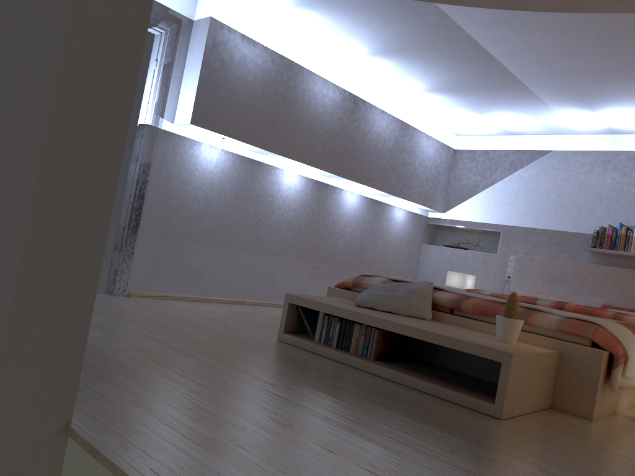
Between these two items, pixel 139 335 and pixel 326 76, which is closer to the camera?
pixel 139 335

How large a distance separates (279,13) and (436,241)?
401 centimetres

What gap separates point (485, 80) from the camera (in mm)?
4929

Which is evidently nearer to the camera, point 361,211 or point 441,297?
point 441,297

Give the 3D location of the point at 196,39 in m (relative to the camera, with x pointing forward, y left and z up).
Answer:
(4.25, 0.93, 1.53)

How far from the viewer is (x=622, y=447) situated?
240 cm

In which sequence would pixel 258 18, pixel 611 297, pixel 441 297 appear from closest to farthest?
pixel 441 297 < pixel 258 18 < pixel 611 297

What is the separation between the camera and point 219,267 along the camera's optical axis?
477 centimetres

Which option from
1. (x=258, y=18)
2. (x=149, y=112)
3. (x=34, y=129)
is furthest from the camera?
(x=258, y=18)

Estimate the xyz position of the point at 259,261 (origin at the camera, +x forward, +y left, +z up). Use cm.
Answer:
(510, 54, -22)

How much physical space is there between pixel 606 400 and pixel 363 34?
3.13 m

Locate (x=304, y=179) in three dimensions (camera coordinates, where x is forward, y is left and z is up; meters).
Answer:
(5.41, 0.13, 0.58)

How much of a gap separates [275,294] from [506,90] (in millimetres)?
2886

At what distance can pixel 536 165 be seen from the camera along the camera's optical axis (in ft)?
20.6

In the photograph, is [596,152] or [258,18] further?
[596,152]

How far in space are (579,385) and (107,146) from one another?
2586 mm

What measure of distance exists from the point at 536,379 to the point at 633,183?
3776mm

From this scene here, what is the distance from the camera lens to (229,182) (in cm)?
474

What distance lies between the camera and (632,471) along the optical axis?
2.07m

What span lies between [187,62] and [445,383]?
10.1ft

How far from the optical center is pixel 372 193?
20.4ft

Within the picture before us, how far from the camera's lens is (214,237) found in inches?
185

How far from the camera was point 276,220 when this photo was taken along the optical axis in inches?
205
